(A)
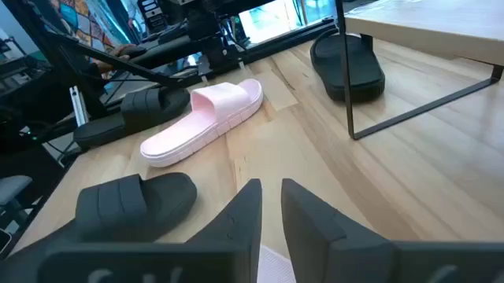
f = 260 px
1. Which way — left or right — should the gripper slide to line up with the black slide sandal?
left
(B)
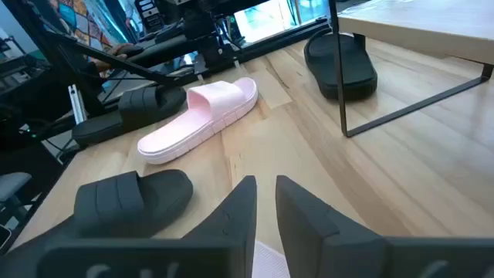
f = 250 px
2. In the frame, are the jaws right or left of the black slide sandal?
right
